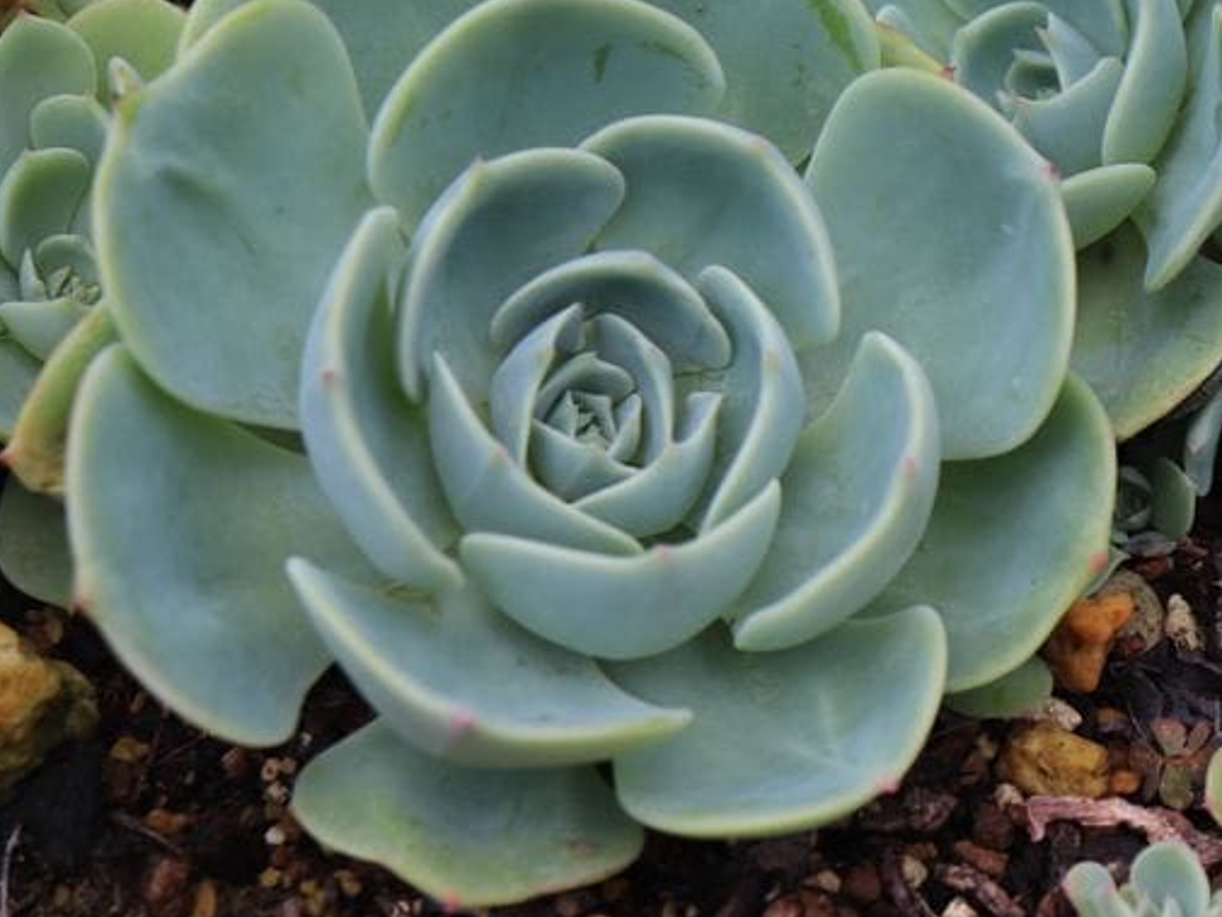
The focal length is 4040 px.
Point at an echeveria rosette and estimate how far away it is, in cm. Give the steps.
Location: (574, 390)
Edge pixels: (95, 233), (1097, 555)
Apparent size = √((1097 − 95)² + (555 − 233)²) = 1052 px
Actual size ≈ 12.5 cm
Depth = focal length × actual size / apparent size = 4040 × 12.5 / 1052 = 48.0 cm
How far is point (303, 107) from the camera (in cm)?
48.4
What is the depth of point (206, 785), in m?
0.506
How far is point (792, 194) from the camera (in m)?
0.483
